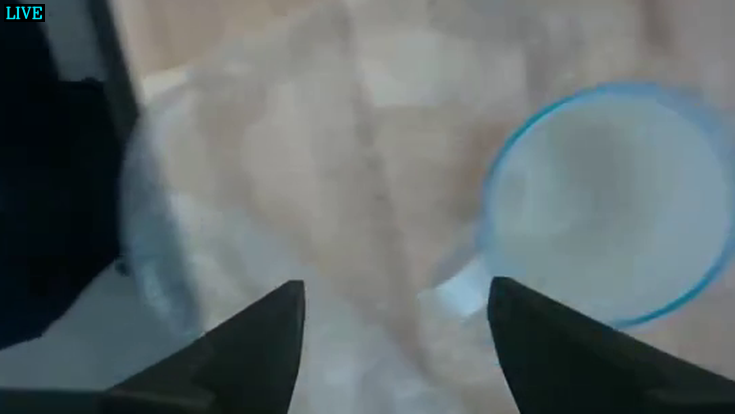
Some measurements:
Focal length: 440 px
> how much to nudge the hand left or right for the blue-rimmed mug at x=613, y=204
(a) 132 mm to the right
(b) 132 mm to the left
a
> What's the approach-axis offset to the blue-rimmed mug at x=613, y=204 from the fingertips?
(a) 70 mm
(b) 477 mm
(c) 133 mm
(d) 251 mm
c
